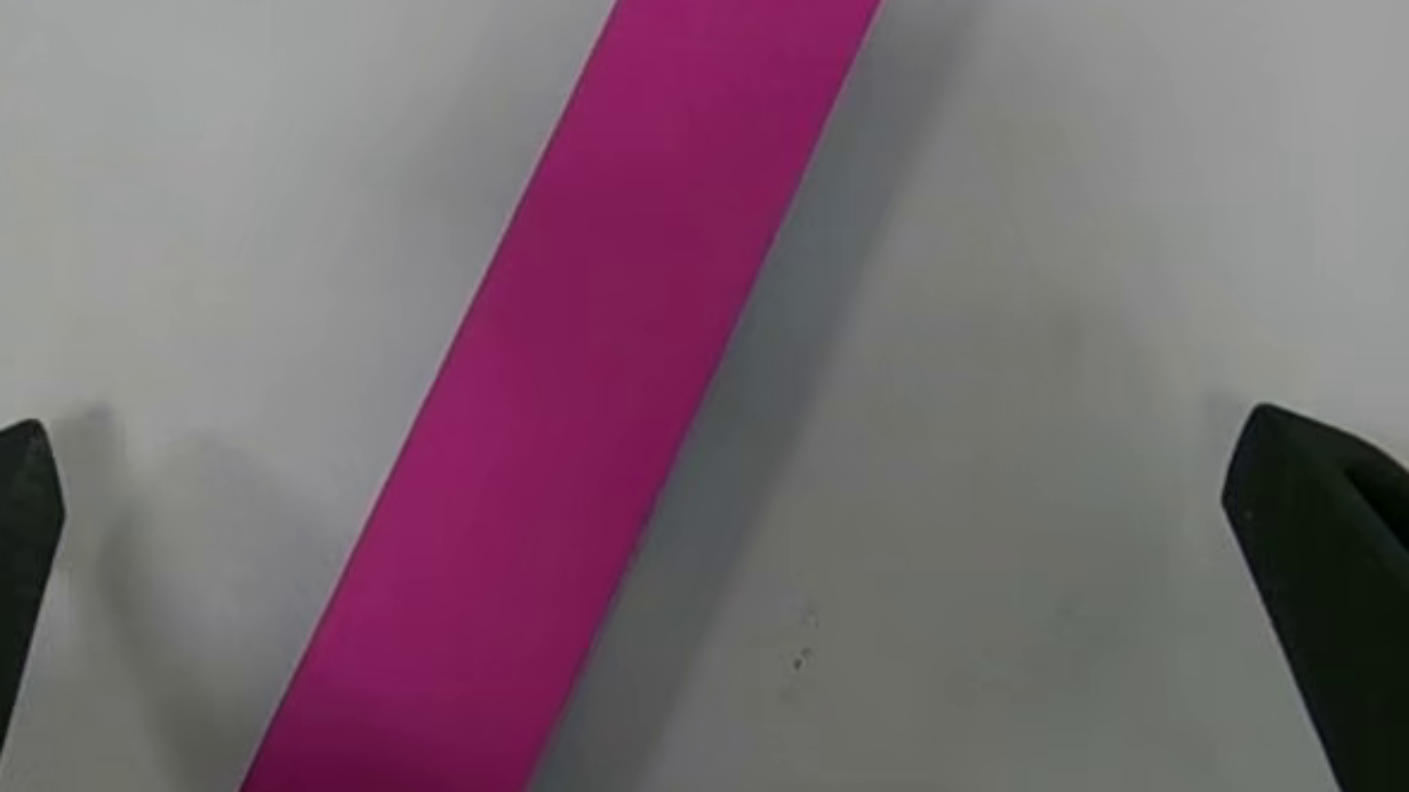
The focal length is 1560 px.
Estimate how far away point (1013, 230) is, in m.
0.139
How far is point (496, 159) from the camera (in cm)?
14.1
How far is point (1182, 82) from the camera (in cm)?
14.1
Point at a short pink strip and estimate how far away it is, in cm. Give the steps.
Position in the image: (513, 541)
Edges: (386, 479), (618, 587)
Size in the image = √((618 − 386)² + (587 − 479)²) = 256 px
Physical size ≈ 2.0 cm
Depth = focal length × physical size / size in the image = 1560 × 2.0 / 256 = 12.2 cm
